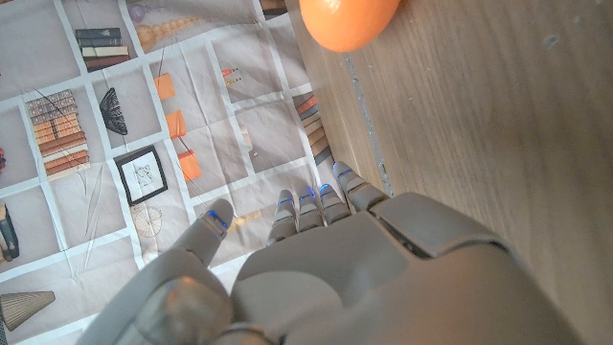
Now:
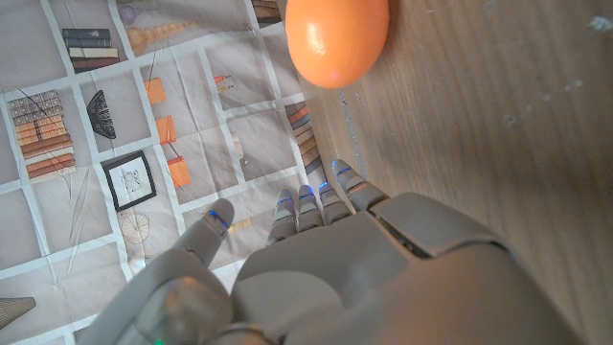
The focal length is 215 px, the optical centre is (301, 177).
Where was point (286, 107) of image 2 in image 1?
[294, 98]
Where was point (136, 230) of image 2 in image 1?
[149, 224]
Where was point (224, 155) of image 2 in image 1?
[233, 148]
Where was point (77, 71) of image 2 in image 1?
[89, 70]
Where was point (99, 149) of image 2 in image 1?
[111, 146]
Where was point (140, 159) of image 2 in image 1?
[151, 154]
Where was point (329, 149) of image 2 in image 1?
[339, 137]
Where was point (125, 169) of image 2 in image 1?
[137, 164]
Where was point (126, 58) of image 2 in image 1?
[136, 56]
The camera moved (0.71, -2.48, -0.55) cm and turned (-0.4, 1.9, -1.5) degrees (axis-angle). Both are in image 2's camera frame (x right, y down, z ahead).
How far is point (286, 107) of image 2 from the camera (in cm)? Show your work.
Same point in image 1: (294, 98)
Lens distortion: small, but non-square pixels can throw off triangulation
Depth by eye ≈ 54.0 cm
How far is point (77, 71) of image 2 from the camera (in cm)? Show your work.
Same point in image 1: (89, 70)
Lens distortion: small, but non-square pixels can throw off triangulation
Depth by eye ≈ 49.6 cm
